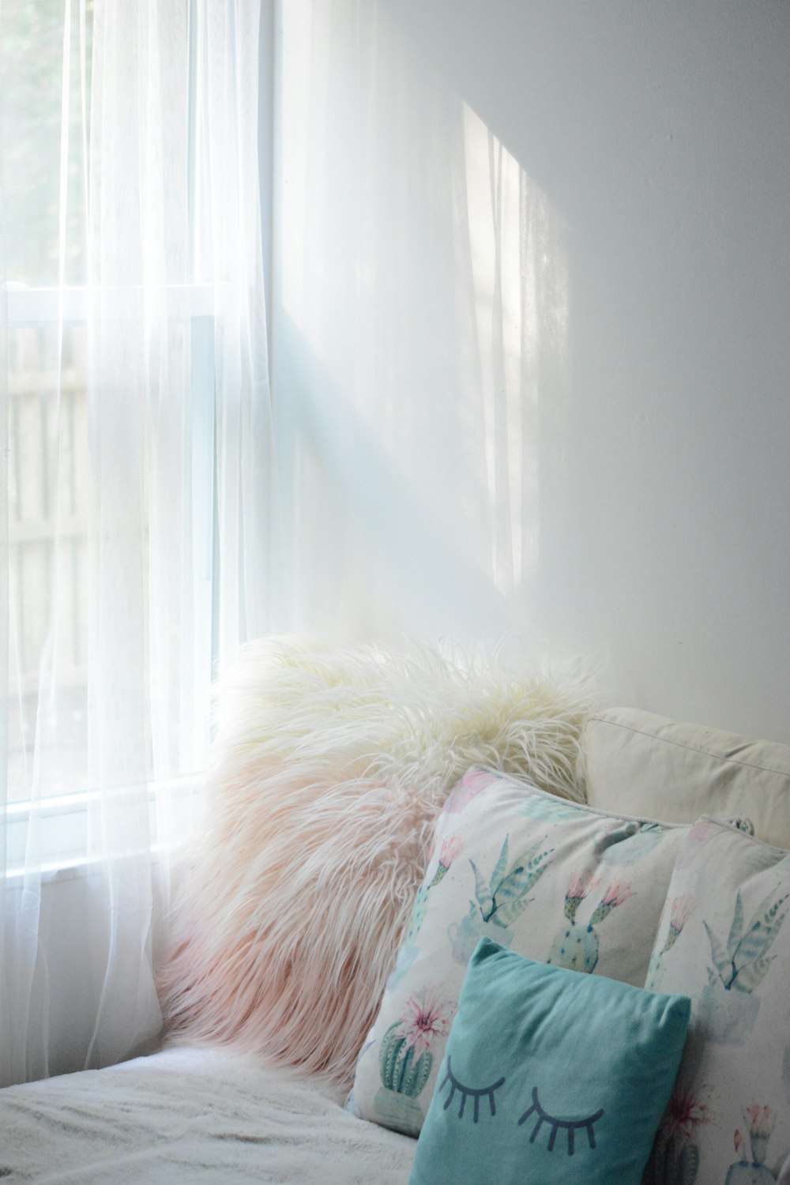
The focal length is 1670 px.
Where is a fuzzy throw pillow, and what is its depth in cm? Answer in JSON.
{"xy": [338, 829], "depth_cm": 194.0}
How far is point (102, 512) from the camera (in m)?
2.207
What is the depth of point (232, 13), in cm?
234.1
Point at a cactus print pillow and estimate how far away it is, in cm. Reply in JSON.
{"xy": [519, 907], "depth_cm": 171.1}
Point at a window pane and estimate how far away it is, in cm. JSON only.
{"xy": [47, 559], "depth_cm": 220.8}
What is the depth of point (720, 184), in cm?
181.9
